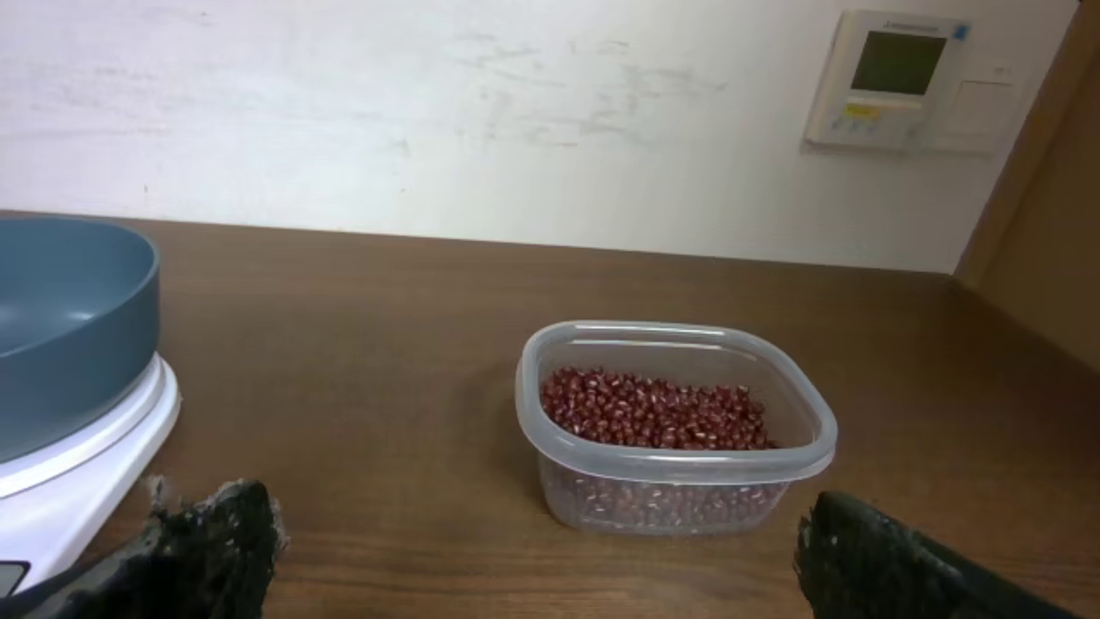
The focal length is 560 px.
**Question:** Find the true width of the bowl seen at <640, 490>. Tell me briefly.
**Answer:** The bowl seen at <640, 490>: about 15.5 cm.

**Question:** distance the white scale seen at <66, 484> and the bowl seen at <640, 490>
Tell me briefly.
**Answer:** ~27.3 cm

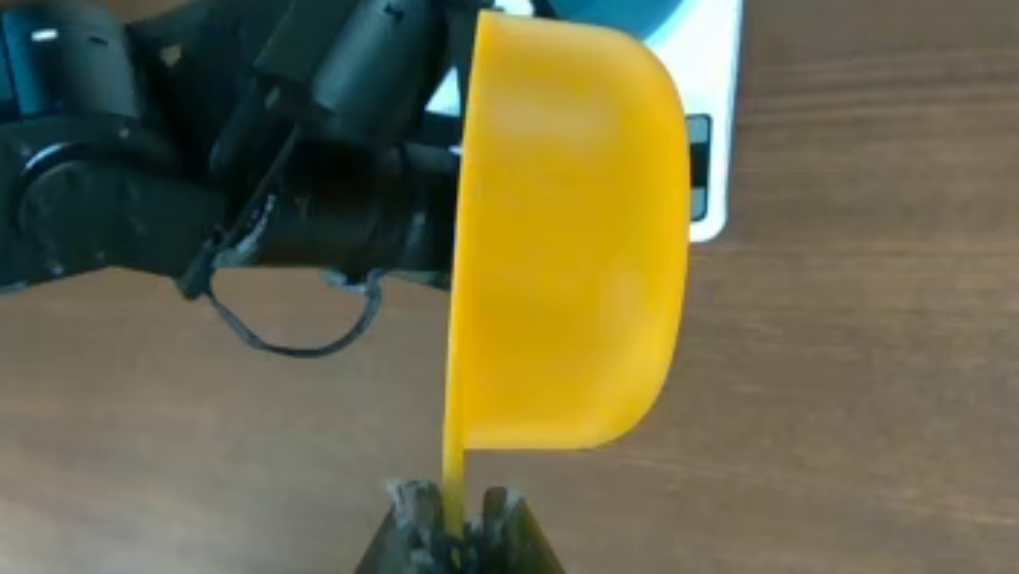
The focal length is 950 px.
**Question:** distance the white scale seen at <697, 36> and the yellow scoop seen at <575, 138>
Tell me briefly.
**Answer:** ~41.0 cm

